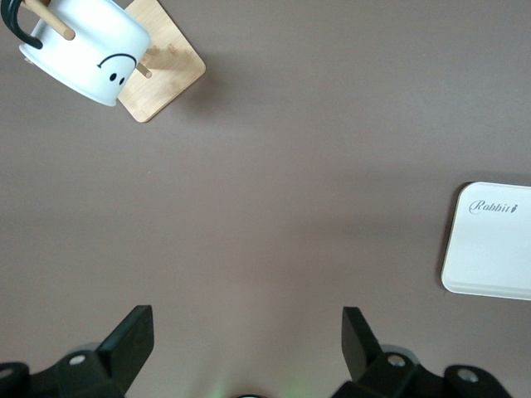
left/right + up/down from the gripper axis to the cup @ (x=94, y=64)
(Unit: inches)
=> It's 6.1 in to the left and 7.2 in up in the gripper's frame.
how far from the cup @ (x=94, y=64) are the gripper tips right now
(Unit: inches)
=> Estimated at 11.3 in.
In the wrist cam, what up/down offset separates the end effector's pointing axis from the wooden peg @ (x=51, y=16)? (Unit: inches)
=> That's 8.0 in up, gripper frame.
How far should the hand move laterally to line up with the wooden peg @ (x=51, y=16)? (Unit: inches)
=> Just about 6.5 in to the left.
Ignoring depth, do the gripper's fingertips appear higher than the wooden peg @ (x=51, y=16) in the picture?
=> No.
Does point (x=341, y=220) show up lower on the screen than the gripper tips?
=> No.
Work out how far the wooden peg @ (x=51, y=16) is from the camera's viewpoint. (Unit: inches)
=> Its depth is about 10.1 in.
